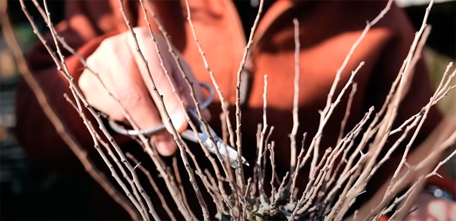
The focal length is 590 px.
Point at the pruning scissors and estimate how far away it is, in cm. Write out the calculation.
Position in the image: (190, 133)
Edges: (110, 119), (248, 163)
Size in the image = √((248 - 110)² + (163 - 119)²) = 145 px
Actual size ≈ 14.5 cm
Distance = focal length × actual size / size in the image = 590 × 14.5 / 145 = 59.0 cm
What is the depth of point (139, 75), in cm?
63.9
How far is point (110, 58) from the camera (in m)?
0.66
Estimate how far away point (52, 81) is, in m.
0.82
